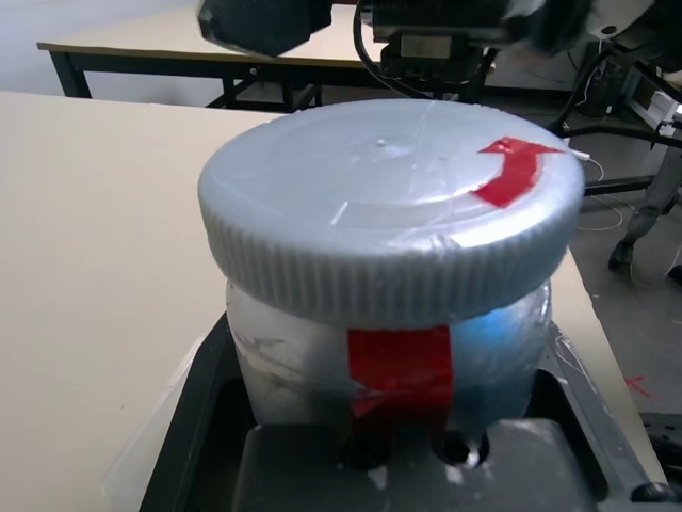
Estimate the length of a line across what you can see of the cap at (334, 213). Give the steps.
Actual size ~ 5.4 cm
Opposite edges: (203, 213), (577, 213)
Size in pixels = 577 - 203 = 374 px
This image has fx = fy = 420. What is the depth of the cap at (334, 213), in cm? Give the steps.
Depth = focal length * actual size / size in pixels = 420 * 5.4 / 374 = 6.1 cm
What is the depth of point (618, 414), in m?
0.244
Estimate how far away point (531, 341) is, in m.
0.070
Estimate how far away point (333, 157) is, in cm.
7.0
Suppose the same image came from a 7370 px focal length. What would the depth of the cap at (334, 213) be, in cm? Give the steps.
Depth = focal length * actual size / size in pixels = 7370 * 5.4 / 374 = 106.4 cm
